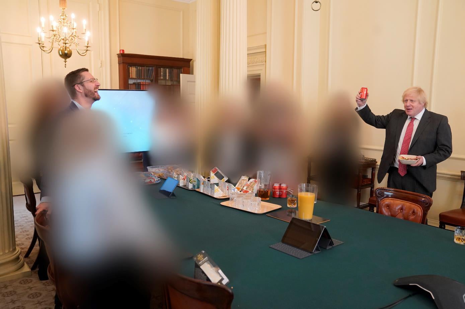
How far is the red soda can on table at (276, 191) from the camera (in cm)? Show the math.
Endpoints: (276, 183), (275, 197)
Real span: about 9.2 cm
Apparent span = sqrt((276 - 275)^2 + (197 - 183)^2) = 14 px
Focal length: about 360 px
Depth = focal length * real span / apparent span = 360 * 9.2 / 14 = 236.6 cm
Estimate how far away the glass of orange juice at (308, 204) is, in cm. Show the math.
Endpoints: (308, 183), (306, 220)
Real span: about 17.9 cm
Apparent span = sqrt((308 - 306)^2 + (220 - 183)^2) = 37 px
Depth = focal length * real span / apparent span = 360 * 17.9 / 37 = 174.2 cm
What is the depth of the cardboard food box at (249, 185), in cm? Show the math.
Endpoints: (242, 189), (257, 189)
Real span: about 9.1 cm
Apparent span = 257 - 242 = 15 px
Depth = focal length * real span / apparent span = 360 * 9.1 / 15 = 218.4 cm
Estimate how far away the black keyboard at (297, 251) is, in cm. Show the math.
Endpoints: (269, 246), (320, 251)
Real span: about 20.3 cm
Apparent span = sqrt((320 - 269)^2 + (251 - 246)^2) = 51 px
Depth = focal length * real span / apparent span = 360 * 20.3 / 51 = 143.3 cm
